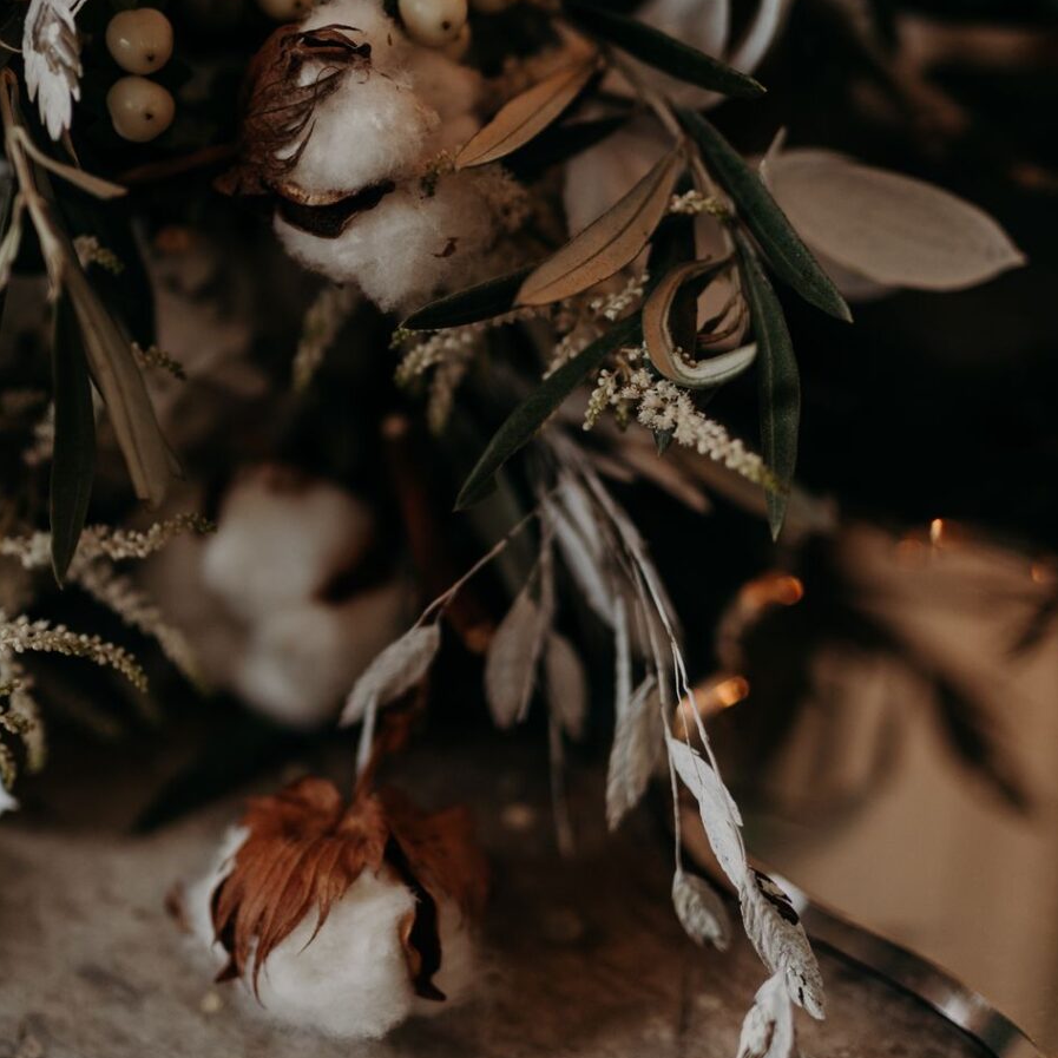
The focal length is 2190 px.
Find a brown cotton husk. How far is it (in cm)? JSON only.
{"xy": [334, 860], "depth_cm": 36.7}
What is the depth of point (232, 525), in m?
0.414
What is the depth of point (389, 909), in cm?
36.0
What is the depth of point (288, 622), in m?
0.414
